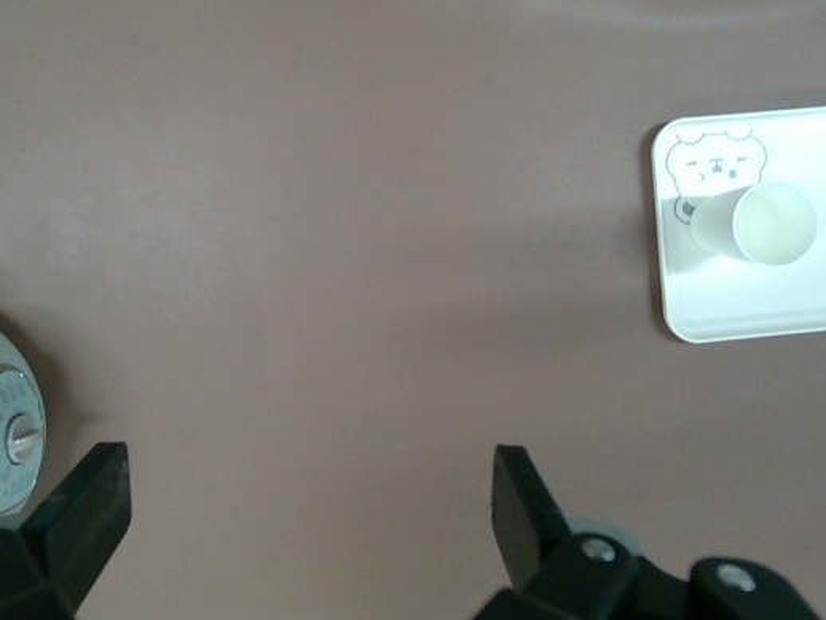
Question: Would cropping away the left half of this picture keep the tray @ (x=718, y=297) in view?
Answer: yes

Question: Is the cup less or more of a hazard to an arm working on the left side of the view than to one on the right?
Answer: less

Question: Which way, right or left, is the correct direction to pan the camera to centre the cup?
Answer: right

